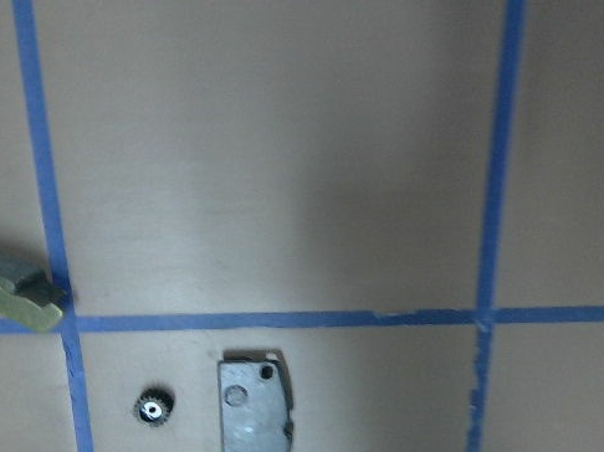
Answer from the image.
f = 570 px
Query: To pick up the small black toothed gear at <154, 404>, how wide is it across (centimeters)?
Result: Around 2.0 centimeters
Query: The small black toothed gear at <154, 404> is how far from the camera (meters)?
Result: Around 0.340 meters
